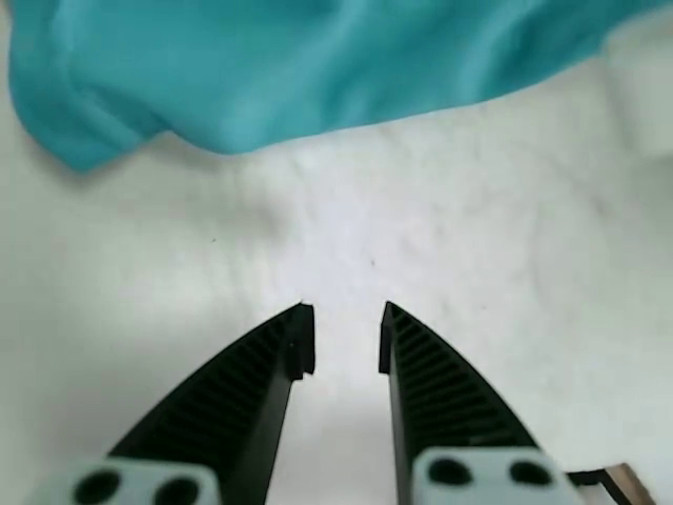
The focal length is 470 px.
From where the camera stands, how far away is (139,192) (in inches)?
6.08

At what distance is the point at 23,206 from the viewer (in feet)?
0.515

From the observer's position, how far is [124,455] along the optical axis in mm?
81

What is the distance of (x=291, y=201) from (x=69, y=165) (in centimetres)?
6.3

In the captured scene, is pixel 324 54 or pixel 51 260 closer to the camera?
pixel 324 54

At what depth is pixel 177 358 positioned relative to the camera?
0.181 m

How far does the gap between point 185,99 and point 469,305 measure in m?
0.115

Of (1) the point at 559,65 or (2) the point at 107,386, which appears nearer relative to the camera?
(1) the point at 559,65

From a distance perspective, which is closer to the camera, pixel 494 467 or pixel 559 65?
pixel 494 467

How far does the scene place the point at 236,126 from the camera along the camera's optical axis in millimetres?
125

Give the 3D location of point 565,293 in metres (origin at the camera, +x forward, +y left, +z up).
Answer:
(0.169, -0.081, -0.015)

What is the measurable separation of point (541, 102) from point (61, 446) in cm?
22.5

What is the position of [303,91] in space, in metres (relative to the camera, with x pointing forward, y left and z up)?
(0.129, 0.009, 0.044)

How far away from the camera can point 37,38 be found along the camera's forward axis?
4.56 inches

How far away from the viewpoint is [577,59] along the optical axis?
0.133m

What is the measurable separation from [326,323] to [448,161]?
71 mm

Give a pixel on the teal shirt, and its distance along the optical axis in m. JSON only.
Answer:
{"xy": [314, 73], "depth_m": 0.128}

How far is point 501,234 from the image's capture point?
160mm
